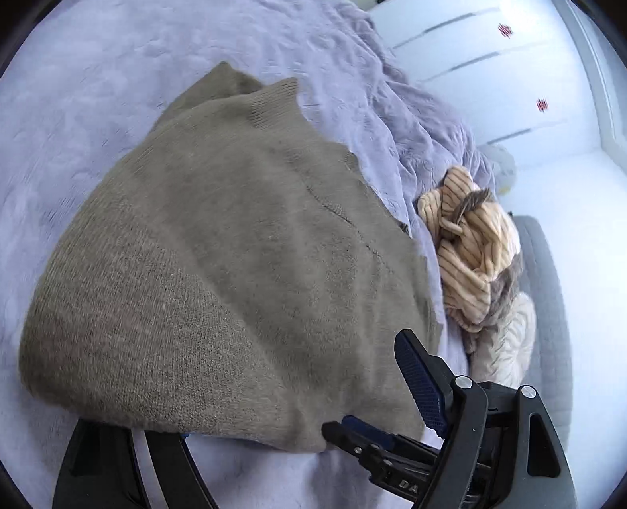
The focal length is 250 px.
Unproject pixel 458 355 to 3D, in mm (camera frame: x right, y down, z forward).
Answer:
(351, 240, 478)

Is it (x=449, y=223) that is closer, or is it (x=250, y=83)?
(x=250, y=83)

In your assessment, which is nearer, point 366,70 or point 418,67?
point 366,70

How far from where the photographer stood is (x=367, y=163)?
0.326 m

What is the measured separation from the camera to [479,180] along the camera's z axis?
26.42 inches

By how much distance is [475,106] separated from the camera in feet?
4.881

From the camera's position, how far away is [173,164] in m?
0.110

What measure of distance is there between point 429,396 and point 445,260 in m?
0.439

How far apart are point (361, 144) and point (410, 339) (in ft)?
1.009

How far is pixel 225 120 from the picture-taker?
0.142 m

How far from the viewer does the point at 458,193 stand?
1.512 feet

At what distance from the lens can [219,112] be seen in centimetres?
13.7

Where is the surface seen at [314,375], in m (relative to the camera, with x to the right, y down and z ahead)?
(0.001, 0.076, 0.141)

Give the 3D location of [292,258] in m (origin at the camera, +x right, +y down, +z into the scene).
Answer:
(-0.013, 0.003, 0.149)

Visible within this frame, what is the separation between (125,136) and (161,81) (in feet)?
0.201

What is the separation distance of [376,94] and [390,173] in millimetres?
278

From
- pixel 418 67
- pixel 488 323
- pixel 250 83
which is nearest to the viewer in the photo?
pixel 250 83

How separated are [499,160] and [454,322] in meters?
2.109

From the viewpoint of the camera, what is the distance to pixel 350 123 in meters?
0.319

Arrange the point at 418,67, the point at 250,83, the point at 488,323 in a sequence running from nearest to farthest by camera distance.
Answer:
the point at 250,83, the point at 488,323, the point at 418,67

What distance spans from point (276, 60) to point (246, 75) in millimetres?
94

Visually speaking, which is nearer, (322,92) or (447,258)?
(322,92)

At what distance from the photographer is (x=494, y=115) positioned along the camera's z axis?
1475mm
